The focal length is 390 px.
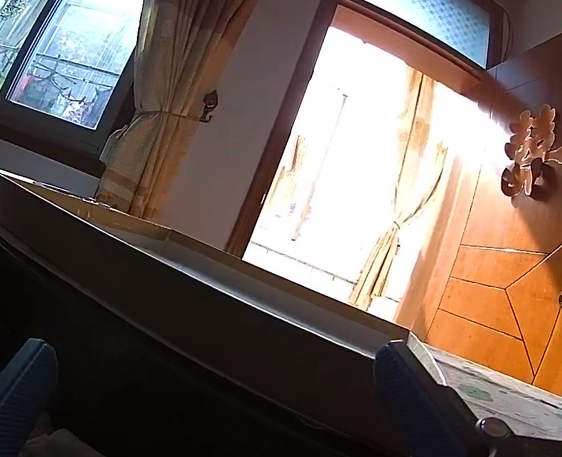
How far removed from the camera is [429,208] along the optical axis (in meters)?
2.82

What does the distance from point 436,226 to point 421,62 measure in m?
0.69

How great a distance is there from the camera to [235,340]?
12.6 centimetres

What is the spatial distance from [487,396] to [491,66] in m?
1.52

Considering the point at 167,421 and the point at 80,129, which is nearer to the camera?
the point at 167,421

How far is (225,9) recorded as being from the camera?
1.11 metres

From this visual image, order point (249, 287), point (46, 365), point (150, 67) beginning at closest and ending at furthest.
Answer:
1. point (46, 365)
2. point (249, 287)
3. point (150, 67)

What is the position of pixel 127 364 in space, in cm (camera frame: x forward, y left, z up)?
(12.9, 5.6, -5.2)

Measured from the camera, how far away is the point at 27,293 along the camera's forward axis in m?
0.14

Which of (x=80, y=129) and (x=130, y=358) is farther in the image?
(x=80, y=129)

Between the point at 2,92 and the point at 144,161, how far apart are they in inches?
29.34

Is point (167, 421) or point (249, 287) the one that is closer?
point (167, 421)

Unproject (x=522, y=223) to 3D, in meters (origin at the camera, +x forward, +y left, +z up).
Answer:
(0.929, -0.686, 0.014)

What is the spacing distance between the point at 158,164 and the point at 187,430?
105.5 cm

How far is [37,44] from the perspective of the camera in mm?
1178

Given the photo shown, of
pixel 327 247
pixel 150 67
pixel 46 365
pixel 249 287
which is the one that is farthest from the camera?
pixel 327 247

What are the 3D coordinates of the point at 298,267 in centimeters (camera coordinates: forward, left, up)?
(270.9, -12.6, -27.0)

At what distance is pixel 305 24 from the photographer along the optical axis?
1.24m

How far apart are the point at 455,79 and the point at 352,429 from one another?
67.24 inches

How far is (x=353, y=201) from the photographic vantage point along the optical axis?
9.179 feet

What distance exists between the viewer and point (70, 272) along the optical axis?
0.496 ft

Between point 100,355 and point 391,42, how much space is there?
5.227 ft

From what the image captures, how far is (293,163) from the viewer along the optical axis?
218.5 centimetres
